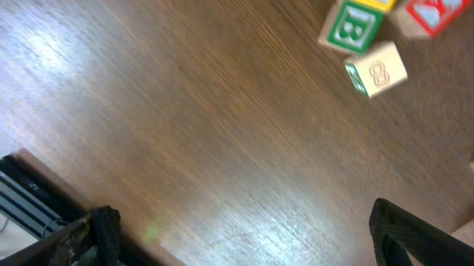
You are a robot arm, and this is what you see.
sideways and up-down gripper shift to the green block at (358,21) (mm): right 87, up 69
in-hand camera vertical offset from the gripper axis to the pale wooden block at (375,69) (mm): up 37
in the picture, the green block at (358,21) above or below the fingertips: above
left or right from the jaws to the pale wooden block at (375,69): right
